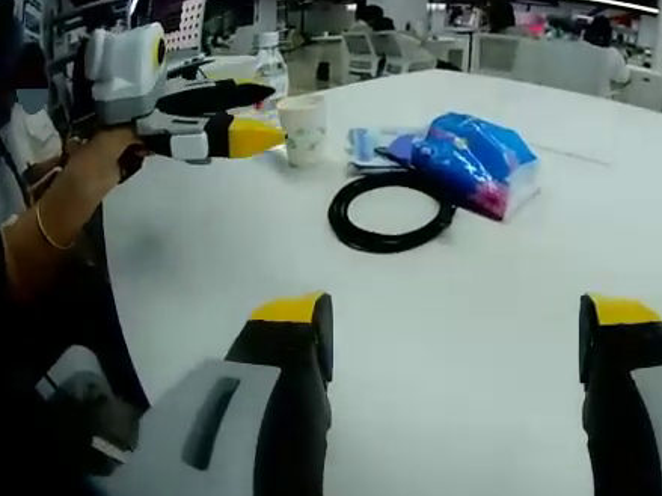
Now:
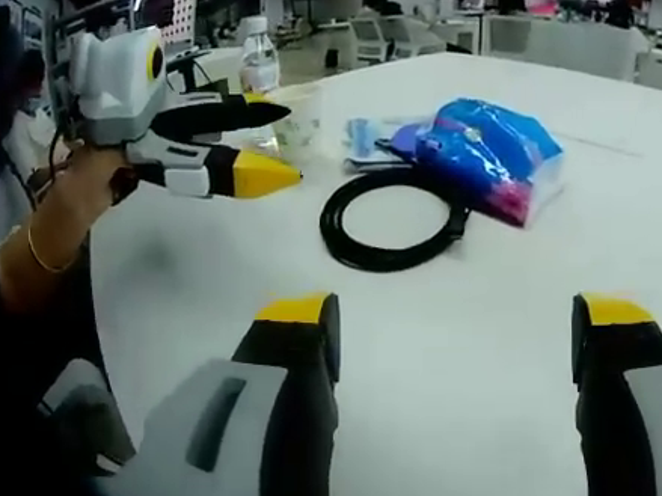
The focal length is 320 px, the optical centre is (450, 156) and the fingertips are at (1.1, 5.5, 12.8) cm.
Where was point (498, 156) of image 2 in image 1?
[482, 161]
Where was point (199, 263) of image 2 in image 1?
[203, 252]
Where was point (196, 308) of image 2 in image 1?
[202, 295]
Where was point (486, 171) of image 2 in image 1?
[471, 174]
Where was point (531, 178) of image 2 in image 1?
[508, 179]
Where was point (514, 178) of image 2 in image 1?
[495, 180]
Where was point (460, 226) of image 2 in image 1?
[448, 218]
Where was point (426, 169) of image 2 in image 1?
[420, 173]
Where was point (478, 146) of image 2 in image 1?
[465, 154]
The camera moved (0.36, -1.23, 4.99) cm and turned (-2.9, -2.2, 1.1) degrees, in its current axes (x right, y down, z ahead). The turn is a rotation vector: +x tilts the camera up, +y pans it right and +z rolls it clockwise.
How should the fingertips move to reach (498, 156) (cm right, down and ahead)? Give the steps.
Same point in image 1: (482, 161)
Lens distortion: small
With the camera's turn undone = (482, 161) rotated by (2.9, 2.2, -1.1) degrees = (494, 144)
Disparity in y = 144 - 156 = -12 px
Pixels from centre = 144 - 156 = -12 px
Depth = (focal length · move down - pixels from centre · move ahead) / disparity = (320 · (-1.23) - (-12) · 4.99) / (-12) = (-393.6 - (-59.88)) / (-12) = -333.72 / (-12) = 27.8 cm
Right of the camera = (x - centre x) · depth / focal length = (498 - 450) · 27.8 / 320 = 4.2 cm
Down from the camera = (y - centre y) · depth / focal length = (156 - 156) · 27.8 / 320 = 0.0 cm
From the fingertips = (right, down, depth) - fingertips = (4.2, 0.0, 27.8) - (1.1, 5.5, 12.8) = (3.1, -5.5, 15.0) cm
Would the fingertips close on that exact spot? no
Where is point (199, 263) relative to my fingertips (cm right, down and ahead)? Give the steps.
Same point in image 1: (203, 252)
Lens distortion: too large to triangulate
Depth ≈ 19.4 cm
Right of the camera ≈ -20.9 cm
Down from the camera ≈ 8.8 cm
From the fingertips = (right, down, depth) - fingertips = (-20.9, 8.8, 19.4) - (1.1, 5.5, 12.8) = (-22.0, 3.3, 6.6) cm
Would the fingertips close on that exact spot? no
